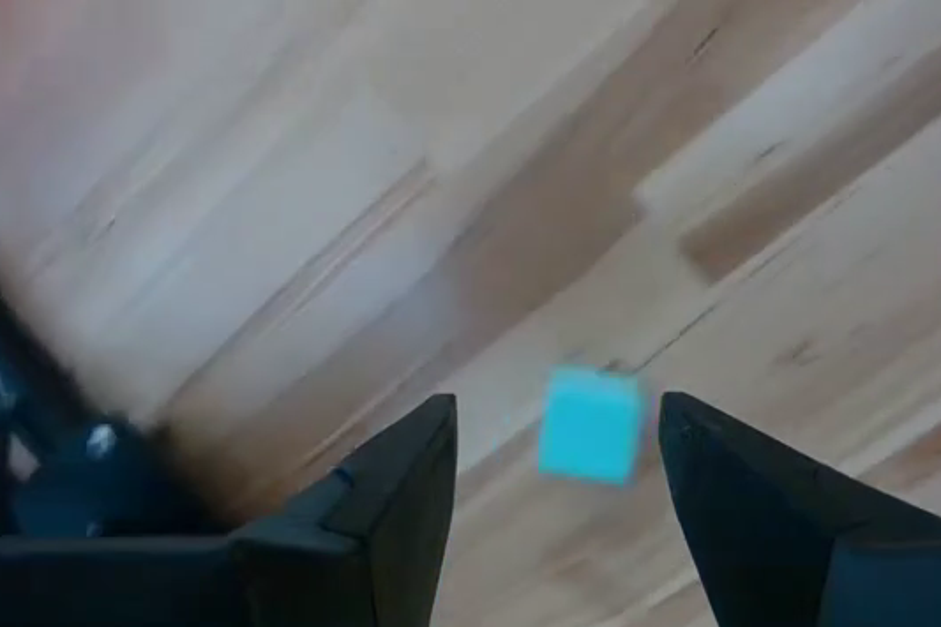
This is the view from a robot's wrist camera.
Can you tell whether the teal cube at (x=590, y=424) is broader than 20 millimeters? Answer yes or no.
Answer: Yes
